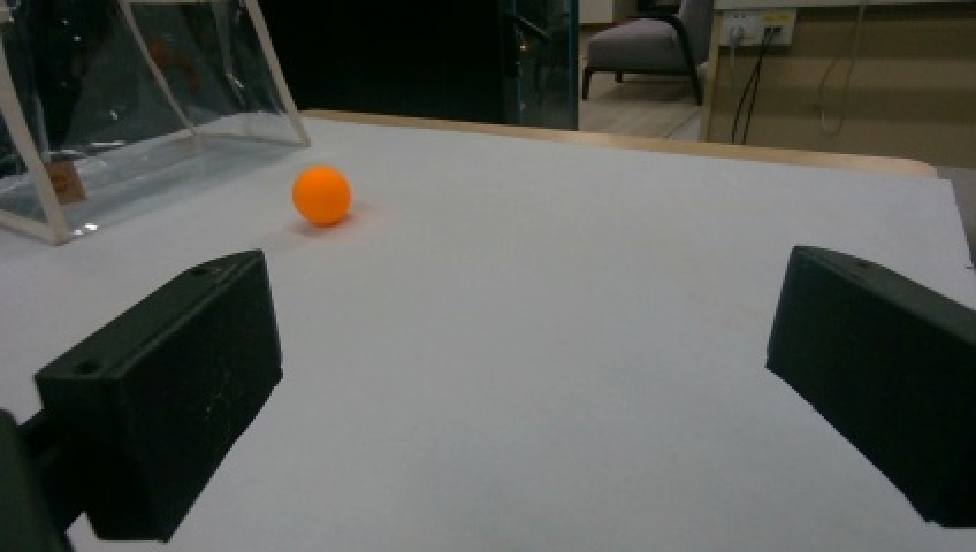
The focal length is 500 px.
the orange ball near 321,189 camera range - 34.1 cm
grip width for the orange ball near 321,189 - 3.8 cm
